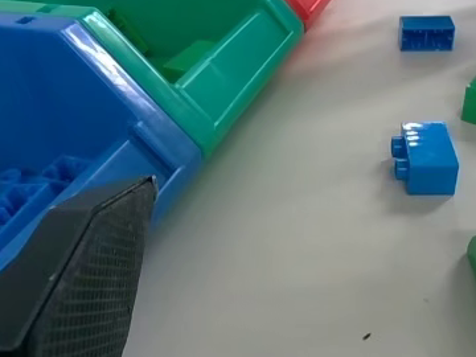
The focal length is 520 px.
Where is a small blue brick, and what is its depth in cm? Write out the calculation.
Pixel: (423, 150)
Edges: (396, 159), (456, 159)
Size in the image = 456 − 396 = 60 px
True size ≈ 2.4 cm
Depth = focal length × true size ÷ size in the image = 520 × 2.4 ÷ 60 = 20.8 cm
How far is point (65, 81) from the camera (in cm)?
17.3
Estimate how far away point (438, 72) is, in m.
0.290
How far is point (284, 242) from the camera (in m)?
0.194
